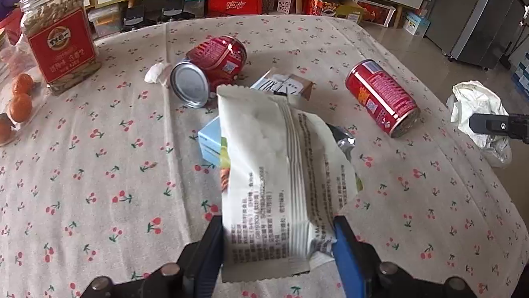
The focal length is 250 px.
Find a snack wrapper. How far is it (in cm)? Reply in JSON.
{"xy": [284, 189], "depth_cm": 10.4}
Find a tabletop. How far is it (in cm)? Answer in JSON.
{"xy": [88, 189], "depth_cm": 16.8}
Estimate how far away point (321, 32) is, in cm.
38.5
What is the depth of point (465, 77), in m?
1.236
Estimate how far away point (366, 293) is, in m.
0.066
